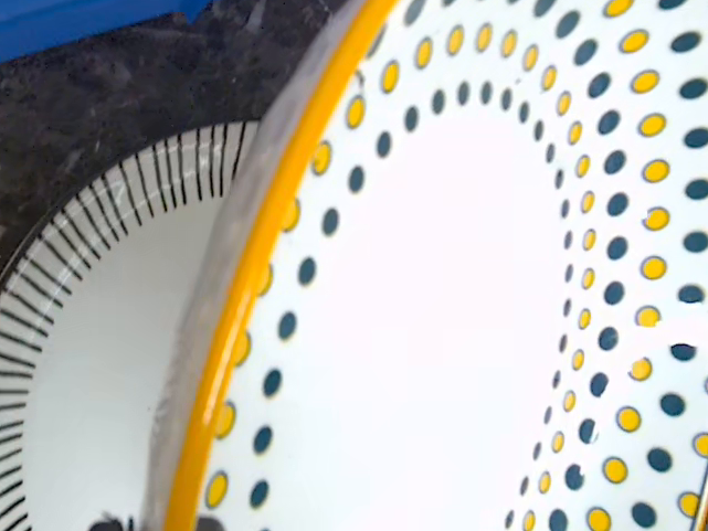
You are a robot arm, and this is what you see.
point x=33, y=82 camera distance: 254mm
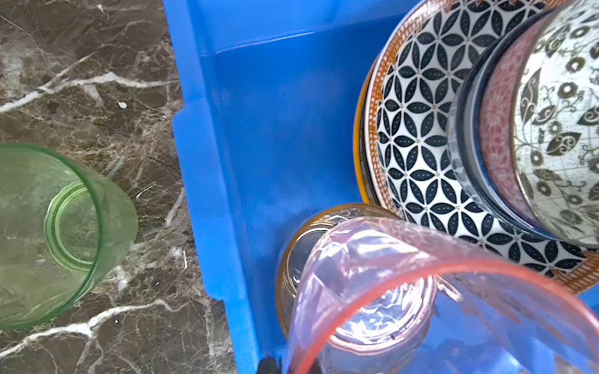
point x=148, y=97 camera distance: 262mm
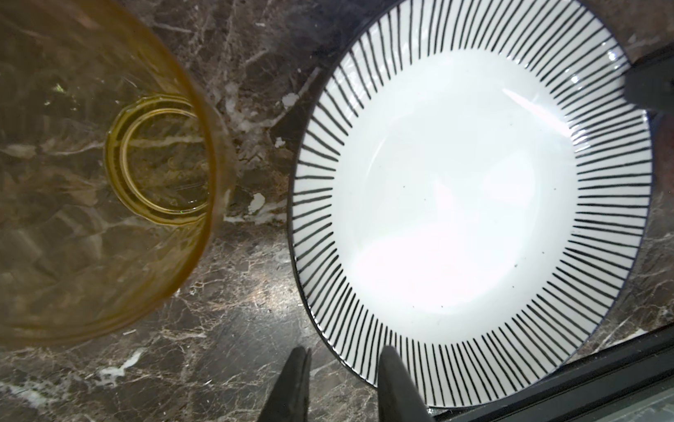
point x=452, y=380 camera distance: 156mm
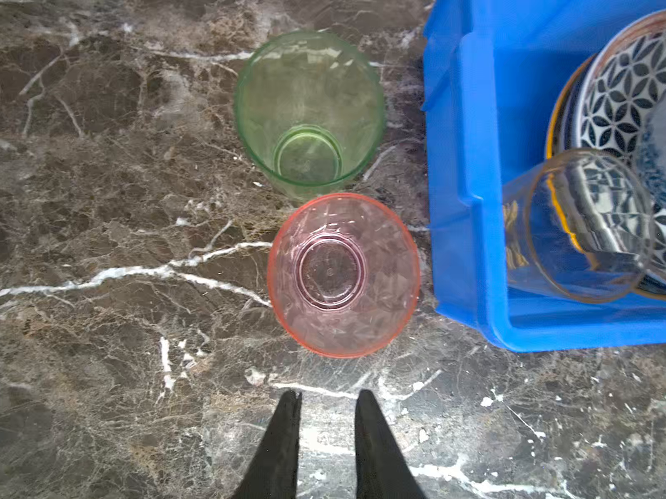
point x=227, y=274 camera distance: 232mm
